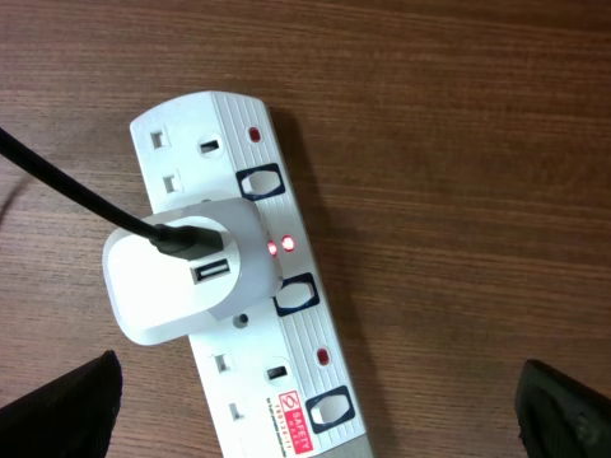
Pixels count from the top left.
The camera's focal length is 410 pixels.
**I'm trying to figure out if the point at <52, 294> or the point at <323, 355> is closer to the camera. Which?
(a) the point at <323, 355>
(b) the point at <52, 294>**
(a) the point at <323, 355>

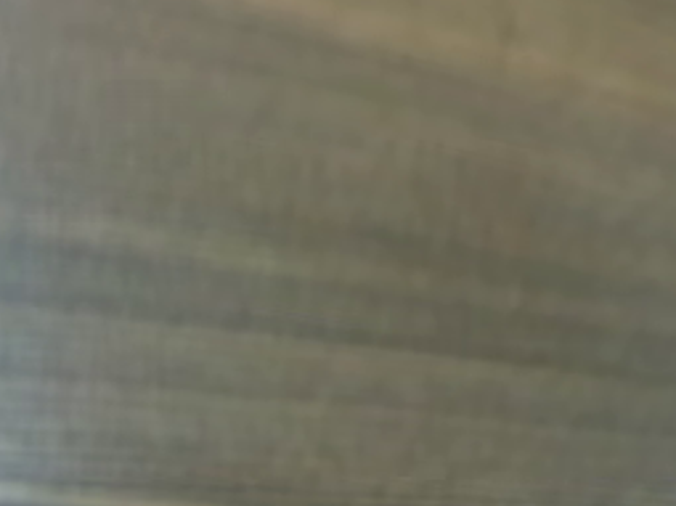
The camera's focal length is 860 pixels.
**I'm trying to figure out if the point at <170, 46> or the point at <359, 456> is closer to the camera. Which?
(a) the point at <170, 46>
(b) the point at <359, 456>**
(b) the point at <359, 456>

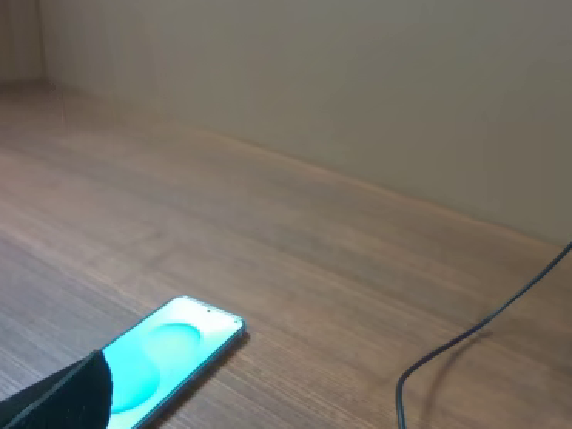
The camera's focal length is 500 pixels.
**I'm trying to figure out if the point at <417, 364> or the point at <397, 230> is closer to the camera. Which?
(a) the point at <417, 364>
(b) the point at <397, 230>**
(a) the point at <417, 364>

